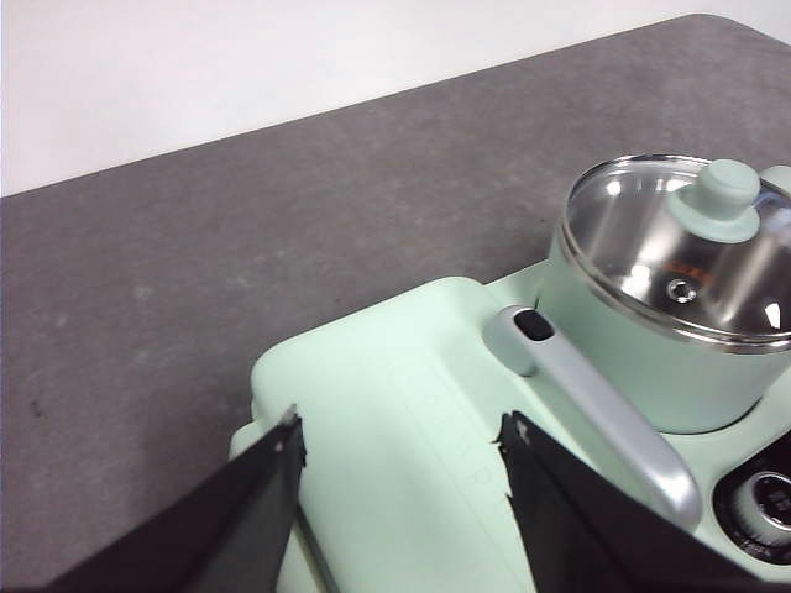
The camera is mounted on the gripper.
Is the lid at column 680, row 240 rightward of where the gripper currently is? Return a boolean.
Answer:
True
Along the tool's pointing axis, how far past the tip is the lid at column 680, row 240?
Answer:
209 millimetres
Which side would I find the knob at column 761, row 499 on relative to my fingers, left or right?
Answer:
Right
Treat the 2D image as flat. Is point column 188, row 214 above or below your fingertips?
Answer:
Above
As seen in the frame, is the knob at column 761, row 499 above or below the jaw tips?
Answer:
Below
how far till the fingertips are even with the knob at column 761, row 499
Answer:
129 millimetres
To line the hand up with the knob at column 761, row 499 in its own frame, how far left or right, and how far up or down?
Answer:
Right by 182 millimetres, down by 127 millimetres
